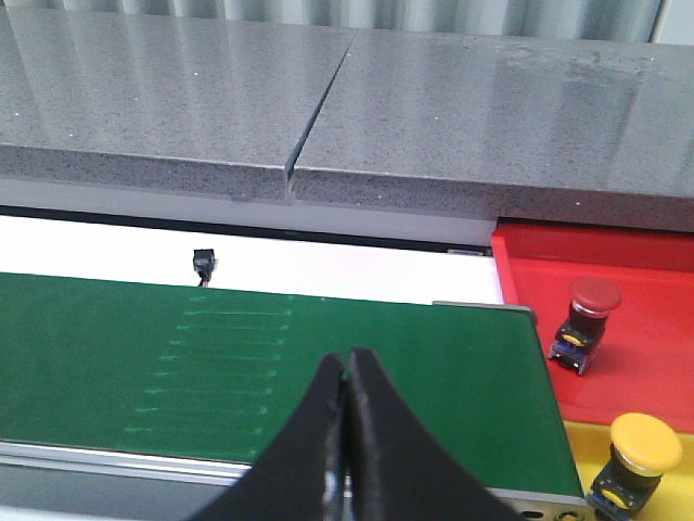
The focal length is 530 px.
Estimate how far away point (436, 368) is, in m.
0.36
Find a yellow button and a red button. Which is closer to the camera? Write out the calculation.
Yellow button: pixel (648, 447), depth ≈ 30.6 cm
Red button: pixel (599, 295), depth ≈ 41.6 cm
Depths: 30.6 < 41.6
Closer: yellow button
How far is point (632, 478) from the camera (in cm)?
31.4
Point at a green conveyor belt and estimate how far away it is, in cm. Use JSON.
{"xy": [116, 366], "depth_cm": 35.7}
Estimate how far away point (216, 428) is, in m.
0.32
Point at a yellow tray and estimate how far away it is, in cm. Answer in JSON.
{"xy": [670, 504], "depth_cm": 35.9}
